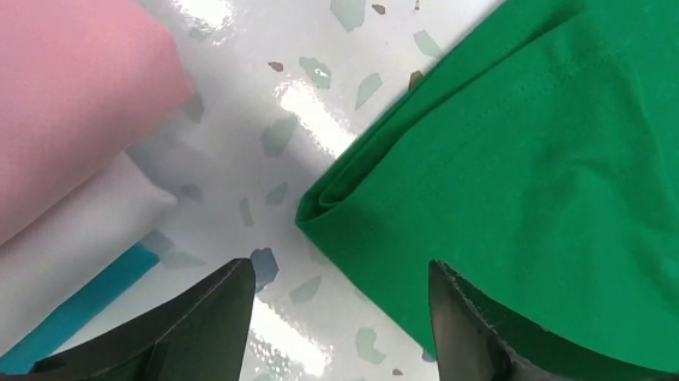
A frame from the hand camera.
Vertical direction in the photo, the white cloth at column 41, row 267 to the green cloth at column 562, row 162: up.
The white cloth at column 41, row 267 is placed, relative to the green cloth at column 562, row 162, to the left in this shot.
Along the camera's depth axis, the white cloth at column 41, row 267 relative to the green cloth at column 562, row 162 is closer.
